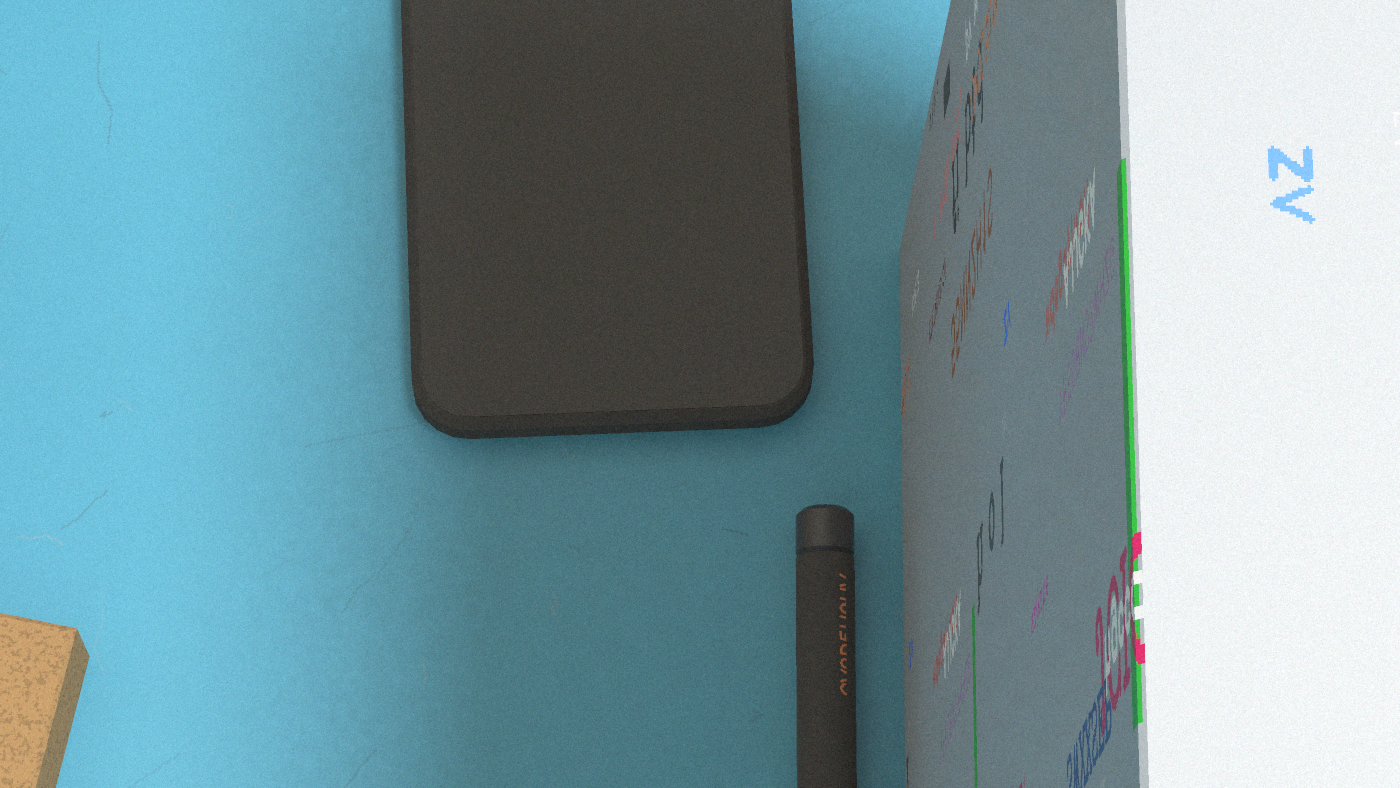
The distance between the camera and the point at (761, 259) comes out to 72.9cm.
The camera's distance to the point at (813, 400) is greater than its distance to the point at (1231, 519) by 32.3cm.
Comparing how far the point at (1215, 551) and the point at (176, 459) are from the camera, the nearer is the point at (1215, 551).
